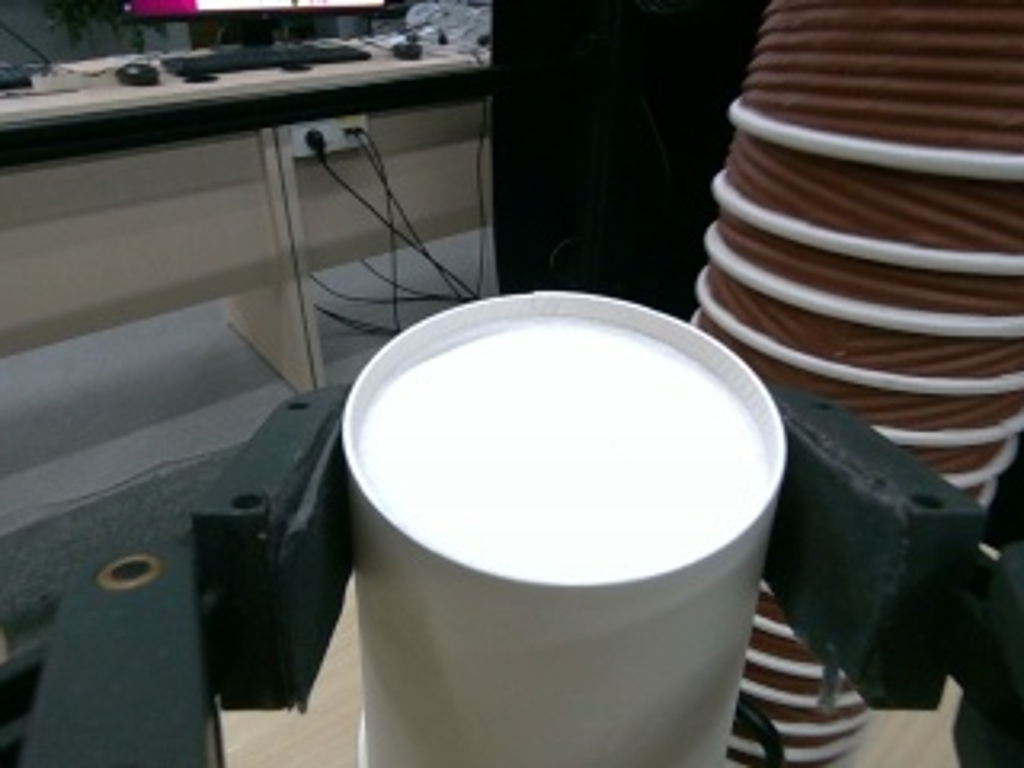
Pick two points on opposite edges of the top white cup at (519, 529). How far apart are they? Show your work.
Physical span ≈ 4.8 cm
Edges: (356, 529), (769, 529)
Span in the image = 769 - 356 = 413 px
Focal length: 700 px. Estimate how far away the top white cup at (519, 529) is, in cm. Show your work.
Depth = focal length * physical span / span in the image = 700 * 4.8 / 413 = 8.1 cm
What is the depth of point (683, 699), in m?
0.082
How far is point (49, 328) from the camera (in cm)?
125.4
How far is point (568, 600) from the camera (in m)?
0.070
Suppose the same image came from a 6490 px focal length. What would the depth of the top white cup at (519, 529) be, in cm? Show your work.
Depth = focal length * physical span / span in the image = 6490 * 4.8 / 413 = 75.4 cm
